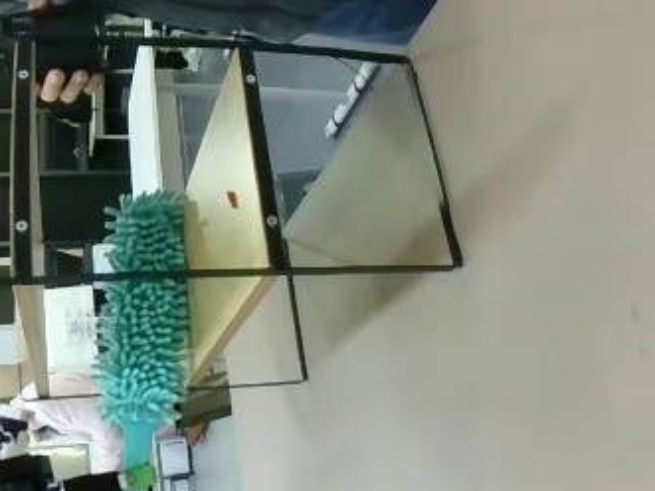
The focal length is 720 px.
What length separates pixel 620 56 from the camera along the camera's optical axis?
39.7 cm

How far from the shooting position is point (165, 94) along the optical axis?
7.181ft

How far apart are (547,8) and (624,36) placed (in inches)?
3.10

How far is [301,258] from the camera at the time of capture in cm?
91.2

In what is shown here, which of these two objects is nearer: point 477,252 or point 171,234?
point 477,252

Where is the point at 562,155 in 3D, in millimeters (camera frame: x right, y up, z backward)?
(155, 61, -451)

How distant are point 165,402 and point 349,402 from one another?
0.205 m

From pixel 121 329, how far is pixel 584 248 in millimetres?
520

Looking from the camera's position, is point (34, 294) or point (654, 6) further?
point (34, 294)

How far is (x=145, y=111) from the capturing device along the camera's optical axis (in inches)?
90.38

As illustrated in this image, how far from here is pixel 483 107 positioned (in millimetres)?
533

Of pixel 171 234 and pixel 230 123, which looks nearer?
pixel 230 123

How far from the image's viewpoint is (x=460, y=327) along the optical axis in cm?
57.1

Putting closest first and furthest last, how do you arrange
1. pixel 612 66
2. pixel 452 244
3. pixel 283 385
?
pixel 612 66
pixel 452 244
pixel 283 385

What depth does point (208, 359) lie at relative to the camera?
72.9cm

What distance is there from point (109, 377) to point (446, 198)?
422mm

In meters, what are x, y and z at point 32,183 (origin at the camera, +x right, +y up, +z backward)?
(-0.208, 0.048, -0.476)

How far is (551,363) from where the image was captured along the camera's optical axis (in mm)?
464

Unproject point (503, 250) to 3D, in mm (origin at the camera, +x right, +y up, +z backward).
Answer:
(130, -2, -515)

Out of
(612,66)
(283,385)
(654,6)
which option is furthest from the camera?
(283,385)

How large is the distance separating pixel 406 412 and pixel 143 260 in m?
0.340

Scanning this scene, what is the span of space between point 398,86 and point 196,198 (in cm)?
23.4

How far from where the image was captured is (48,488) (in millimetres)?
693
